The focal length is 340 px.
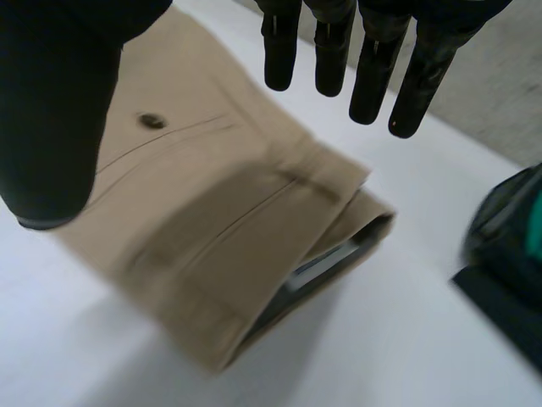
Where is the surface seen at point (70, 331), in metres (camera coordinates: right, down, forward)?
(-0.089, 0.059, 0.149)

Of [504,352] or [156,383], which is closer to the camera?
[156,383]

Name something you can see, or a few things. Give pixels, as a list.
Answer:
- dark button (152, 121)

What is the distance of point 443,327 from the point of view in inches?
8.92

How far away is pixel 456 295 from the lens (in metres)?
0.255

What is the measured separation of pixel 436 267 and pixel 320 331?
5.34 inches

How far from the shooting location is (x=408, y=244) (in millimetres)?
281

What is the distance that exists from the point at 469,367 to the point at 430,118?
18.84 inches

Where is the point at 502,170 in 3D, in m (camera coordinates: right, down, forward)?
(0.363, -0.046, 0.512)

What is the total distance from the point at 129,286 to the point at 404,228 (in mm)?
230

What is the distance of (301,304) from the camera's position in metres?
0.196

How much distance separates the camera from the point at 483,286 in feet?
0.828

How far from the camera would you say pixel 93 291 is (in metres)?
0.165

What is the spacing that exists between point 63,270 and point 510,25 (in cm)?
64.1

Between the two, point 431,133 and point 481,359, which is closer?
point 481,359

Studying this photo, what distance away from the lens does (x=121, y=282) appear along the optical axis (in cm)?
17.1

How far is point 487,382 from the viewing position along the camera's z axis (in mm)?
206

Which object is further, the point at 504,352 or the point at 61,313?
the point at 504,352
